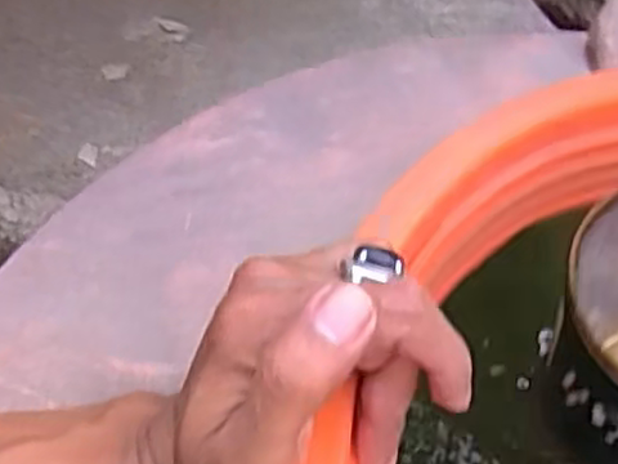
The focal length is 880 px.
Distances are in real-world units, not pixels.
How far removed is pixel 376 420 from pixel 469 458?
33.4 centimetres

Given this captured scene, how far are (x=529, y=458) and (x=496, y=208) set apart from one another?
11.11 inches

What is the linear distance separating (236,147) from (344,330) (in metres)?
0.267

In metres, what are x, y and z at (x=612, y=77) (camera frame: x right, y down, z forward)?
(0.138, -0.070, 0.395)

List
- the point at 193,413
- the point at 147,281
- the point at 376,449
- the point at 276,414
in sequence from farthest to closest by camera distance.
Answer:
the point at 147,281 → the point at 376,449 → the point at 193,413 → the point at 276,414

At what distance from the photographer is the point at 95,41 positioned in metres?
1.960

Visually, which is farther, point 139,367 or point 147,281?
point 147,281

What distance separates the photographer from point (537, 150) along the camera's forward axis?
1.249 ft

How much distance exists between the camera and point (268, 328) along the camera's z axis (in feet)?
0.815

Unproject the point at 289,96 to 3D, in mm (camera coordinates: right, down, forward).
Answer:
(-12, -80, 519)

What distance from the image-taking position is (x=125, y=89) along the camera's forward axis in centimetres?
187.7

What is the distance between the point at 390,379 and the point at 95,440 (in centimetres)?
10.5

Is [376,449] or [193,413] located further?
[376,449]

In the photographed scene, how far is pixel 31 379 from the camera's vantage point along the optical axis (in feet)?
1.192

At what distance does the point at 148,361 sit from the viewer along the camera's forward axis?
372mm

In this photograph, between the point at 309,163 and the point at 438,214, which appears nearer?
the point at 438,214

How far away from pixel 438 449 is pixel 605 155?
0.269m

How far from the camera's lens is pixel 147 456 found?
0.961 ft

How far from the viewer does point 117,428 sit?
12.00 inches

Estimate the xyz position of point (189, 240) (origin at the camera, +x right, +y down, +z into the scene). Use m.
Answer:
(-0.058, 0.004, 0.426)

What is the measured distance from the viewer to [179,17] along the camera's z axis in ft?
6.703

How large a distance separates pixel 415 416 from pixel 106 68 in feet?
4.818

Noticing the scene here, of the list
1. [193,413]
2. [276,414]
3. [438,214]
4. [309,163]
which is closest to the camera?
[276,414]
